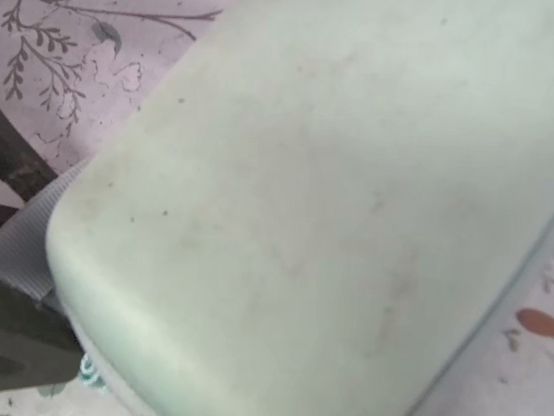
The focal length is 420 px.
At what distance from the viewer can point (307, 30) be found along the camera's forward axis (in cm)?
10.5

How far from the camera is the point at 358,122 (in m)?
0.096

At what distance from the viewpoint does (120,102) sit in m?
0.144

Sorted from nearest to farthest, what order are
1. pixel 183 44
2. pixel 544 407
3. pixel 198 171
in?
pixel 198 171 → pixel 544 407 → pixel 183 44

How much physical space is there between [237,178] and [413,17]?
0.054m

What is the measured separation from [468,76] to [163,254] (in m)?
0.072

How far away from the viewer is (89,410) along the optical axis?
10.1 cm

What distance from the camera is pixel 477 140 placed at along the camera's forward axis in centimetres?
9.7

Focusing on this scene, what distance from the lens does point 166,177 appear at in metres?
0.086

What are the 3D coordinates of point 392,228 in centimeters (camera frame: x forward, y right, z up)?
(8.7, 2.0, -0.4)

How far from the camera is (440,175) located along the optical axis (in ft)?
0.306

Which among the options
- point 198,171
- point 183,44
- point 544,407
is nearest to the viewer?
point 198,171

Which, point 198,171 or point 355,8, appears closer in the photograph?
point 198,171

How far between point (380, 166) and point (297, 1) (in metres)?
0.045

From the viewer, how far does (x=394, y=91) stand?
0.100 metres

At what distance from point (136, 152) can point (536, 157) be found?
0.255 ft

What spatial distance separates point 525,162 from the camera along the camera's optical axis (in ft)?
0.320

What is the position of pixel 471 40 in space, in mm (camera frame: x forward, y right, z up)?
(107, 39, 33)

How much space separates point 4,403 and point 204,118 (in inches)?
3.64

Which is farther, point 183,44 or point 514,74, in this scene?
point 183,44

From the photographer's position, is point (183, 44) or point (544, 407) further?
point (183, 44)

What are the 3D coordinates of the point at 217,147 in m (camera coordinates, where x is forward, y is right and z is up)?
(0.090, -0.013, 0.012)

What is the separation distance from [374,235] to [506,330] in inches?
1.91
